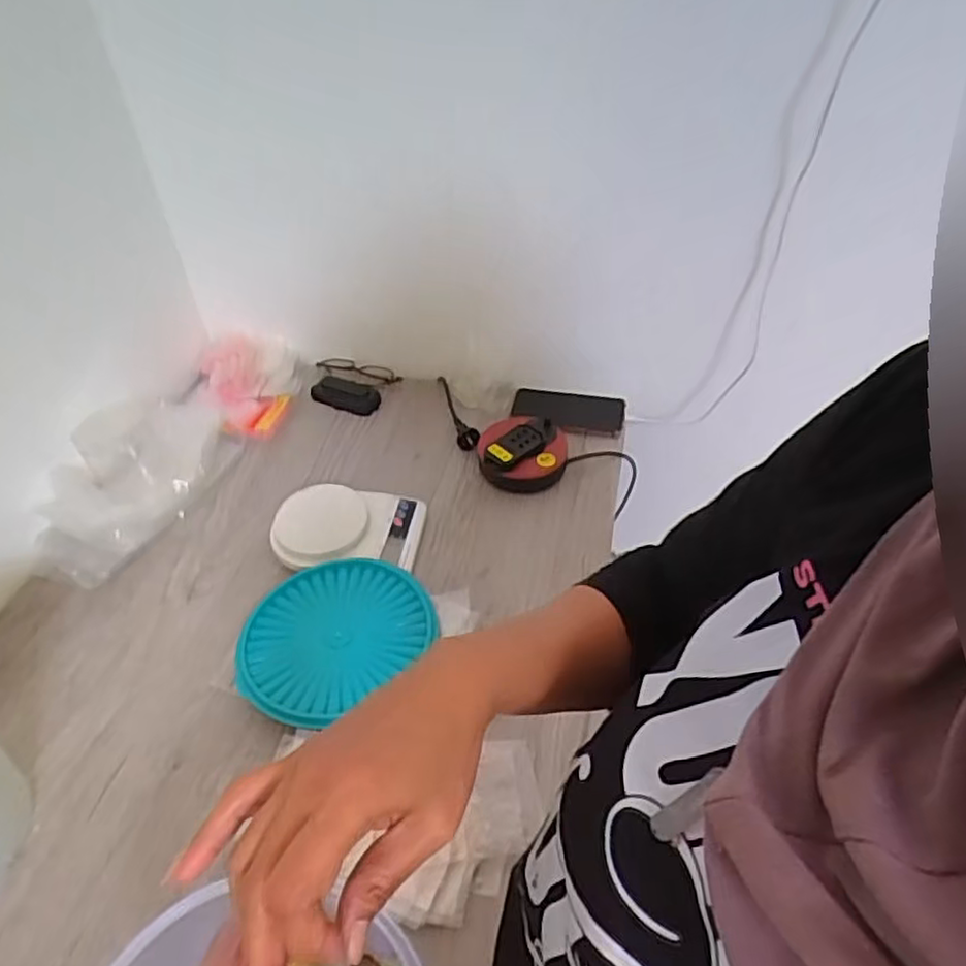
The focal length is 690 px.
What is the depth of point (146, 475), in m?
0.842
